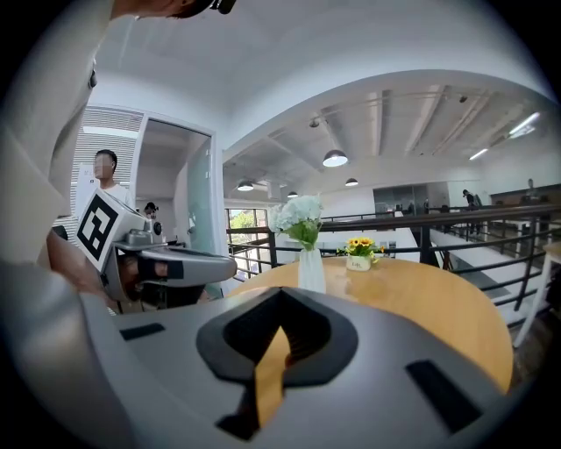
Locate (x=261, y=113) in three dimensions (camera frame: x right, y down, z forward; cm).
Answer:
(-22.1, -124.9, 123.9)

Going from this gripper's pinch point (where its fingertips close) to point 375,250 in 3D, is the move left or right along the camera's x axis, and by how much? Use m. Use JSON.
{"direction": "right", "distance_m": 0.450}

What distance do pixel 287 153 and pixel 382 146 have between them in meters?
3.562

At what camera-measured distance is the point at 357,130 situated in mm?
3132

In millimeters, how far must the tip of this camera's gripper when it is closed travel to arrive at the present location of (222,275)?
64

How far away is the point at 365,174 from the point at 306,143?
110.43 inches

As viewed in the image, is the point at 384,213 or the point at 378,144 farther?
the point at 384,213

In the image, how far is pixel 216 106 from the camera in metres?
1.466

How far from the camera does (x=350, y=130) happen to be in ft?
10.385

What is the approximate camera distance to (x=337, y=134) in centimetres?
339.3

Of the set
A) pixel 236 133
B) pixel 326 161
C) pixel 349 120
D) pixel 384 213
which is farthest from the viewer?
pixel 384 213

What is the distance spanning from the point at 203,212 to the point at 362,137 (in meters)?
4.864

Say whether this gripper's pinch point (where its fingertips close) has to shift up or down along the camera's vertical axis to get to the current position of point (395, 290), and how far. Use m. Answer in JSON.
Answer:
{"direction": "down", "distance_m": 0.187}

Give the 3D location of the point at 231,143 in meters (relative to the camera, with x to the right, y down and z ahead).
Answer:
(-0.656, -1.065, 1.540)

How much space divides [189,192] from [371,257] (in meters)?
2.462

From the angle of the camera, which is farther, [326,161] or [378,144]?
[378,144]

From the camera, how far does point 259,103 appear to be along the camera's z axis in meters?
1.272

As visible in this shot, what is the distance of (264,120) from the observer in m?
1.213

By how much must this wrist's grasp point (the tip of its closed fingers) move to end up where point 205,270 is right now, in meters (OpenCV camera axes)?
(-0.071, -0.004, 0.015)

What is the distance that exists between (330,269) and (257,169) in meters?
4.973

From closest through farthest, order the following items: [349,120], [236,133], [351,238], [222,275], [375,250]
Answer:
[222,275], [375,250], [351,238], [236,133], [349,120]

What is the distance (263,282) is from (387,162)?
606.8 cm

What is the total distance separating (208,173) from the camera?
1491 millimetres

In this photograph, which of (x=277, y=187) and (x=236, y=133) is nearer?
(x=236, y=133)

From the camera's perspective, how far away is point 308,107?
99.8 centimetres

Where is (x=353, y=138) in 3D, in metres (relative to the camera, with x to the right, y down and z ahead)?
(2.374, -2.760, 3.566)

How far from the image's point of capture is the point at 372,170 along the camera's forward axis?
175.09 inches
